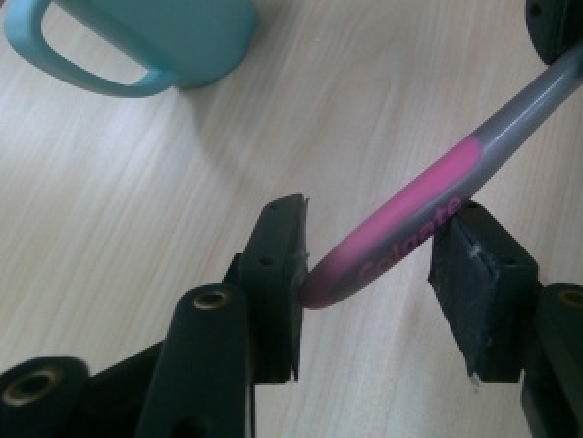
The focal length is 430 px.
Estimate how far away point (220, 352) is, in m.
0.059
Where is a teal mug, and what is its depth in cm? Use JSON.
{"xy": [171, 12], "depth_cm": 20.0}
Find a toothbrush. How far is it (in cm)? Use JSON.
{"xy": [417, 211], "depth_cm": 7.3}
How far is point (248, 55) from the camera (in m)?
0.244
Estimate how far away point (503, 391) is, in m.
0.146
